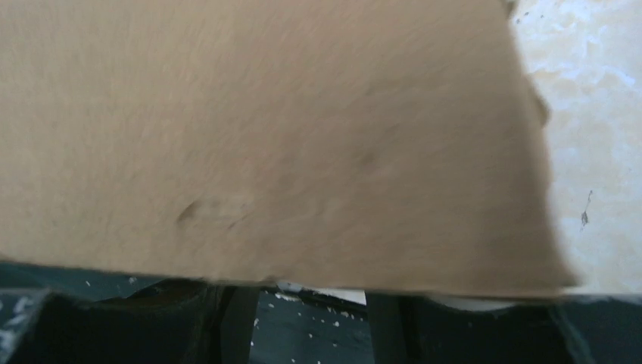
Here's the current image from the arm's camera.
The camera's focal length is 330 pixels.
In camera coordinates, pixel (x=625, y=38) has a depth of 0.214 m.
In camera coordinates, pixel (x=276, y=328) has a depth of 0.221 m.
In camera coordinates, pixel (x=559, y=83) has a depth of 0.217 m.
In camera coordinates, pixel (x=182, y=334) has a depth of 0.059 m.
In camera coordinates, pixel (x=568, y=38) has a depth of 0.221 m.
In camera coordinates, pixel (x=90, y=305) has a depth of 0.040 m.
